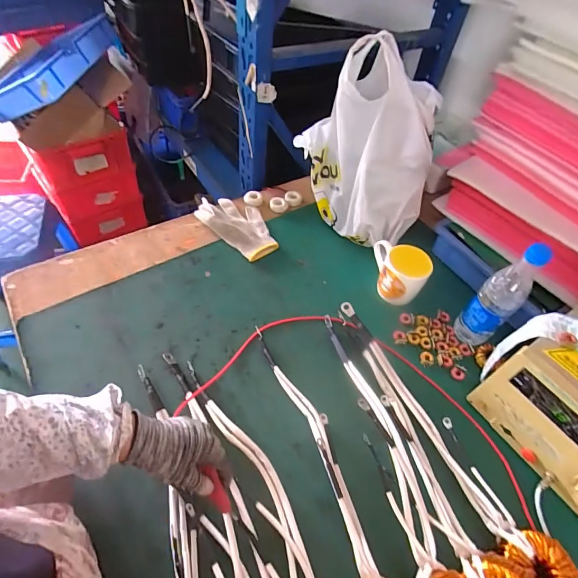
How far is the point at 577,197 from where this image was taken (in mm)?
691

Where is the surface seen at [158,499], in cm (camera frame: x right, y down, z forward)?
(-17.8, 28.7, 52.1)

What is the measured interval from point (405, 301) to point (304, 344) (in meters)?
0.222

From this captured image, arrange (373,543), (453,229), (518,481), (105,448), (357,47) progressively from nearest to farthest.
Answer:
(105,448) → (373,543) → (518,481) → (357,47) → (453,229)

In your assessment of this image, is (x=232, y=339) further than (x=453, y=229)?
No

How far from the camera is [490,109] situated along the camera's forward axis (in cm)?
76.5

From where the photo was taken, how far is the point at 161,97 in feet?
4.085

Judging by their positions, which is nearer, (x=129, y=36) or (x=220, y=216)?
(x=220, y=216)

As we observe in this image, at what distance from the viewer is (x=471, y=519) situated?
534mm

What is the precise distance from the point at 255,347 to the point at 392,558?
0.357 metres

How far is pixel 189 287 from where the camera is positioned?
0.739m

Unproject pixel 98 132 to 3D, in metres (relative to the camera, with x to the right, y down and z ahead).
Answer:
(-0.619, -0.508, 1.236)

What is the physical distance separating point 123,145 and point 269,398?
1080mm

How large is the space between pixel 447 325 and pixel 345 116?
1.411 feet

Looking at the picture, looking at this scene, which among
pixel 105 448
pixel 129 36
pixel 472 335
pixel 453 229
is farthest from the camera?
pixel 129 36

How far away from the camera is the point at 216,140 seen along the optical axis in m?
1.288

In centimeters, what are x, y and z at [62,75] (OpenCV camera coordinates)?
(-63.1, -59.4, 106.3)

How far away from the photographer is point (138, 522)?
0.505 meters

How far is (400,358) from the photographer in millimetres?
684

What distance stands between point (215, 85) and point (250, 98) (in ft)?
0.990

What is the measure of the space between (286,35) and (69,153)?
0.828m

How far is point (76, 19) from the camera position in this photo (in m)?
1.337

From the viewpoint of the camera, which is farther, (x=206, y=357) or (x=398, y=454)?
(x=206, y=357)
